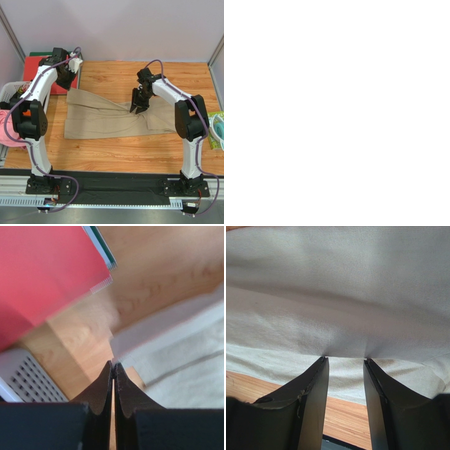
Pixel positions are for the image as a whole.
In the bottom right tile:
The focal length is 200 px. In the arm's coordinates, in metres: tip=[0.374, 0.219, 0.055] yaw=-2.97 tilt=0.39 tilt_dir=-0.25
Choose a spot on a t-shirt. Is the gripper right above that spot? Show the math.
T-shirt: pixel (373, 291)
Where the gripper would land: (353, 342)
Offset right in the image: about 0.010 m
Offset up in the image: about 0.041 m
Image right, in the arm's axes = (cos(yaw), sin(yaw)) = (cos(-2.97), sin(-2.97)) = (-0.985, -0.171)
Image up, in the arm's axes = (-sin(yaw), cos(yaw)) = (0.171, -0.985)
Move = offset right * image right + offset up * image up = 0.010 * (-0.985, -0.171) + 0.041 * (0.171, -0.985) = (-0.003, -0.042) m
Target = tip + move = (0.374, 0.219) + (-0.003, -0.042) = (0.371, 0.177) m
Distance to move = sqrt((-0.003)^2 + (-0.042)^2) = 0.042 m
Lined up (within 0.02 m)? 0.042 >= 0.02, so no
